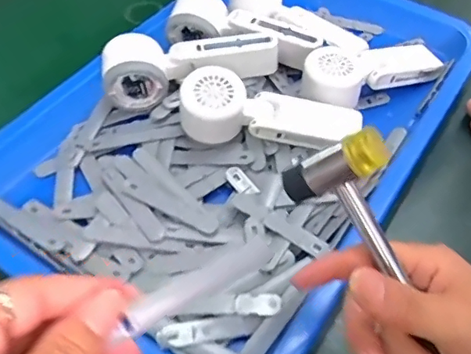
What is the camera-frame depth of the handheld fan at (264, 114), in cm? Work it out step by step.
Edges: (186, 77), (357, 131)
True span parallel to the image plane ≈ 16.4 cm
Apparent span = √((357 − 186)² + (131 − 77)²) = 179 px
Focal length ≈ 530 px
Depth = focal length × true span / apparent span = 530 × 16.4 / 179 = 48.6 cm
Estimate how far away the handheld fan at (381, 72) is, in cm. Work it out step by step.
Edges: (302, 77), (441, 73)
True span parallel to the image plane ≈ 14.1 cm
Apparent span = √((441 − 302)² + (77 − 73)²) = 139 px
Depth = focal length × true span / apparent span = 530 × 14.1 / 139 = 53.8 cm
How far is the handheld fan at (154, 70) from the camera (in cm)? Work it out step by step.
Edges: (102, 67), (277, 67)
True span parallel to the image plane ≈ 17.1 cm
Apparent span = 277 − 102 = 175 px
Depth = focal length × true span / apparent span = 530 × 17.1 / 175 = 51.8 cm
